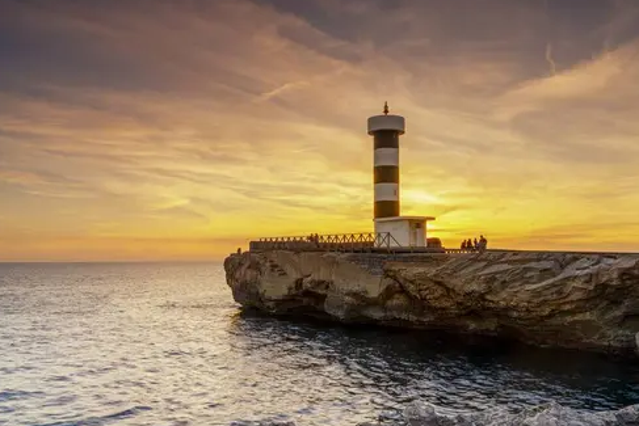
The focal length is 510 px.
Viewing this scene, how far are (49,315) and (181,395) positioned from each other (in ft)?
117

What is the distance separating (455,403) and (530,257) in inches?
526

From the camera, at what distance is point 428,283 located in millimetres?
32769

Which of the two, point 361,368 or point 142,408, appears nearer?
point 142,408

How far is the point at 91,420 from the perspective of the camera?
1747 centimetres

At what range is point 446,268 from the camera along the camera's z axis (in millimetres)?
31655

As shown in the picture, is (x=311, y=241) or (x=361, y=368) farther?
(x=311, y=241)

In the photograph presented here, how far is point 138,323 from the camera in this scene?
4336cm

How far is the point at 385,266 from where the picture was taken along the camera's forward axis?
35.6 m

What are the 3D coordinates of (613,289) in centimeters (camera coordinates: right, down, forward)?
(1485, 386, 2568)

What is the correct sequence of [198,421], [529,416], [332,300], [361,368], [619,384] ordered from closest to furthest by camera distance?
[529,416] → [198,421] → [619,384] → [361,368] → [332,300]

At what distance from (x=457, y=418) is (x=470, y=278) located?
76.2ft

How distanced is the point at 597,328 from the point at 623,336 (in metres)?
1.26

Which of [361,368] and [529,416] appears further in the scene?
[361,368]

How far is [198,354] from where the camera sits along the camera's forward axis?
2902cm

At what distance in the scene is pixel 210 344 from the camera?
3214cm

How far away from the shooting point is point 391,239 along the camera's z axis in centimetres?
4210

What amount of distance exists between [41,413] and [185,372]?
718 cm

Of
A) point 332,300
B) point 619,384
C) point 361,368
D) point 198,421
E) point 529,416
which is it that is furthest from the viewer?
point 332,300

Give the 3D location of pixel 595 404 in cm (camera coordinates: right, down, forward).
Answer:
(993, 691, 1825)

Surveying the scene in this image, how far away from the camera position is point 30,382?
22.9m

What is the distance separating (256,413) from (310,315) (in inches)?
1033

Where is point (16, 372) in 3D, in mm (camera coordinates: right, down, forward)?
(-14616, 7739, 24724)
